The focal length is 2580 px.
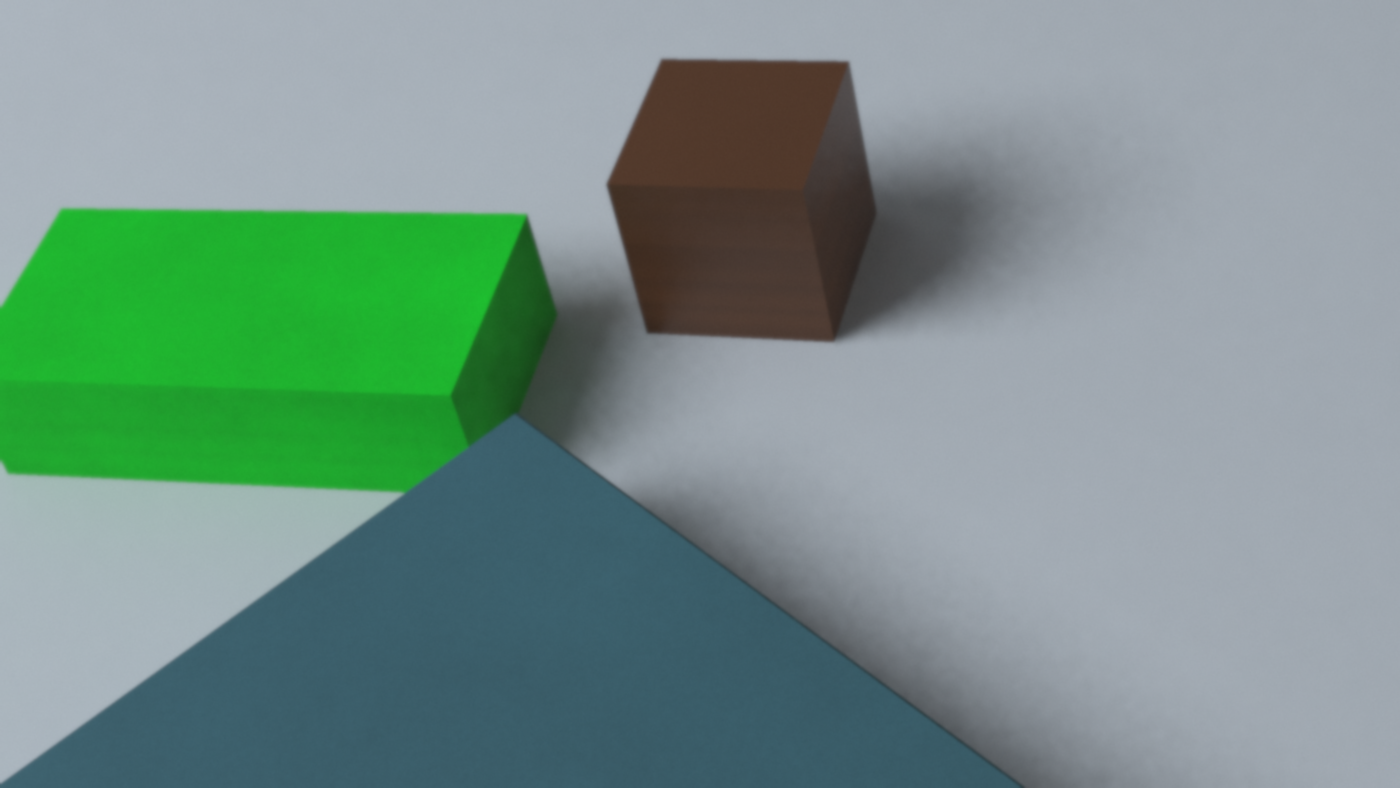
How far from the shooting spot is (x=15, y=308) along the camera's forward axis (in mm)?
434

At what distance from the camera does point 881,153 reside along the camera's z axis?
45.7cm

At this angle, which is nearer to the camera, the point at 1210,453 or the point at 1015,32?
the point at 1210,453

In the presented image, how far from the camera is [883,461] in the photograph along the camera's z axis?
40.2 centimetres

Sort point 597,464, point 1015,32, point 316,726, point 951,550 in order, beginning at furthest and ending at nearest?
point 1015,32 → point 597,464 → point 951,550 → point 316,726

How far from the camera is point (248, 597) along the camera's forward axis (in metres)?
0.406

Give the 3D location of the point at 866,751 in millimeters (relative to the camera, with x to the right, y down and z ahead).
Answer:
(21, 46, 331)

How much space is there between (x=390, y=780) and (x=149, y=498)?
10.4 centimetres

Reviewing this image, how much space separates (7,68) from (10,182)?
40mm

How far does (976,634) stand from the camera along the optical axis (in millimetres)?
373

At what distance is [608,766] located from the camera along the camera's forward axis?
0.337 metres

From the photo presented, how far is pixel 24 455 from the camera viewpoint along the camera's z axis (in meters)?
0.434

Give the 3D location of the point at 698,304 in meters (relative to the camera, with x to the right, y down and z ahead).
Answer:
(0.000, -0.015, 0.426)

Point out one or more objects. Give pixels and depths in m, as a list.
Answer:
- cube (745,198): 0.406 m

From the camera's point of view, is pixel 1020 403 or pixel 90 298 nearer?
pixel 1020 403

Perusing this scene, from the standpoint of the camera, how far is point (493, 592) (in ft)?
1.194

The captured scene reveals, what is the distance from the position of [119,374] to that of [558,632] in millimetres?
102
